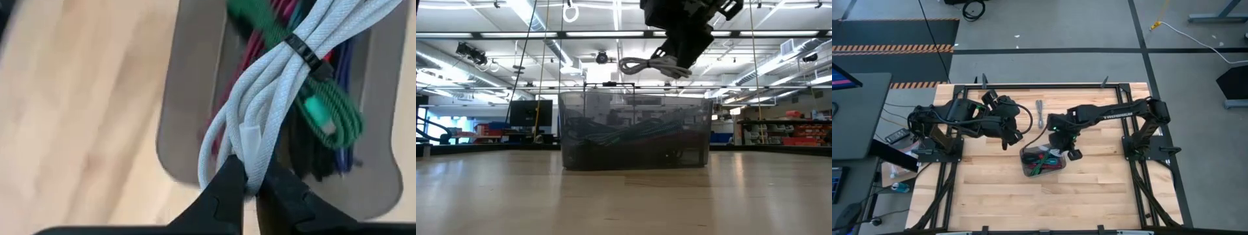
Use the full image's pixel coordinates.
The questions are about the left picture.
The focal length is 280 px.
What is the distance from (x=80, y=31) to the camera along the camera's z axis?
0.295 meters

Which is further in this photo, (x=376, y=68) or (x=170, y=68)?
(x=170, y=68)

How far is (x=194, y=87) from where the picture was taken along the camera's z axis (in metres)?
0.258

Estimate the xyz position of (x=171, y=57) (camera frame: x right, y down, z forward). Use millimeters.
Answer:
(-33, -55, 266)

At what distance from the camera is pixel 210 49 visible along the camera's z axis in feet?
0.839

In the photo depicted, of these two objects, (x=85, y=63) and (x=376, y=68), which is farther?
(x=85, y=63)

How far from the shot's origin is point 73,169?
0.944 ft

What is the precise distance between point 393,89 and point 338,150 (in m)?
0.075

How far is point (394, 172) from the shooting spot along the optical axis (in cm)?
20.8

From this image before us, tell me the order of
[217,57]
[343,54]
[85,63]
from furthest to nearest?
1. [85,63]
2. [217,57]
3. [343,54]

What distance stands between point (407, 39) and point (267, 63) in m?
0.188

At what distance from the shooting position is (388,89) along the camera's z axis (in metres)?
0.213

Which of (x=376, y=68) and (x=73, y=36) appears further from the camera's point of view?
(x=73, y=36)

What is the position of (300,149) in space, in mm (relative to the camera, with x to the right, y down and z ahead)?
(63, 22, 189)

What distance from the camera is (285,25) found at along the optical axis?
198 millimetres

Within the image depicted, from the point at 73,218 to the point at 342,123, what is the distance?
26.3 cm

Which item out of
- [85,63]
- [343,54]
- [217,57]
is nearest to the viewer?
[343,54]

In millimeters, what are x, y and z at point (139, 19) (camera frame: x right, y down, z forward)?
(-66, -95, 277)

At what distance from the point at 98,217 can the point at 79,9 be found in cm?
21.0

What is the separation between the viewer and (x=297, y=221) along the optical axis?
60 millimetres

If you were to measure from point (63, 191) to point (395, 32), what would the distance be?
0.334 meters

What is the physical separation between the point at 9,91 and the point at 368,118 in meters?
0.359

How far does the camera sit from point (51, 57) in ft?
0.994
